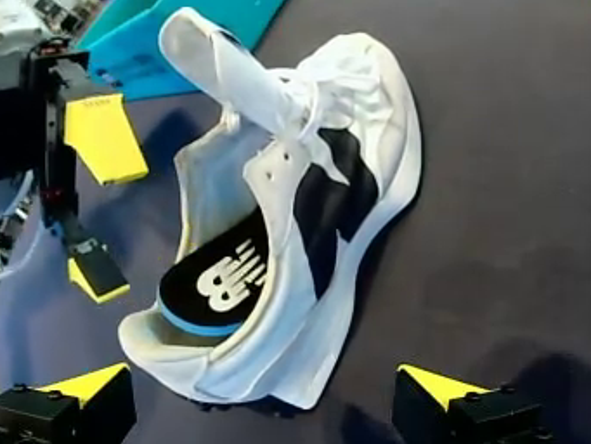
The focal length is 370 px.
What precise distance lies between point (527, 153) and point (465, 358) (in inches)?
5.51

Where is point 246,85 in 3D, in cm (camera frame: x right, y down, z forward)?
(-2.0, -5.8, 14.7)

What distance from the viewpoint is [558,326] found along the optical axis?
16.1 cm

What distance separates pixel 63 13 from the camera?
5.020 meters

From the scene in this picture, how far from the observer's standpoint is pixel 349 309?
22.1 centimetres

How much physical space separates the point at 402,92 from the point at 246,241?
14.7 cm

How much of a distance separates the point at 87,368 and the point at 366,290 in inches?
13.43

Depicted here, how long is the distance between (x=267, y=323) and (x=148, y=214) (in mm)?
289

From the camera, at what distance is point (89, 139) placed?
0.473 ft

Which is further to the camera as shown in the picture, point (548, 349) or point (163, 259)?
point (163, 259)

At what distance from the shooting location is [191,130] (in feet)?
1.400

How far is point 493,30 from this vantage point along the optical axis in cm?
26.1

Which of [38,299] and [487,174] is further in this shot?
[38,299]

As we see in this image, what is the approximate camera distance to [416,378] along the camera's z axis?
0.094 meters

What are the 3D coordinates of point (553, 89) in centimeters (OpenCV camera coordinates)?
(19.8, -10.2, 21.3)

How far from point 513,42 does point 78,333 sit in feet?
1.882

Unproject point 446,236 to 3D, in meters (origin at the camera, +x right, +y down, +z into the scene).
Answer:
(0.097, 0.009, 0.220)

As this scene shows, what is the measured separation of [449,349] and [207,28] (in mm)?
207

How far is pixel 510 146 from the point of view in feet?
0.716

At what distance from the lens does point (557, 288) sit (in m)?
0.169

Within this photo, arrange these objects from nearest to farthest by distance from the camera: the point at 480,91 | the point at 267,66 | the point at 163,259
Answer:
the point at 480,91 < the point at 163,259 < the point at 267,66

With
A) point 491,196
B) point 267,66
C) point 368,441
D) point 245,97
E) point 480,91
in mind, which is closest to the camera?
point 245,97

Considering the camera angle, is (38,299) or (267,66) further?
(38,299)
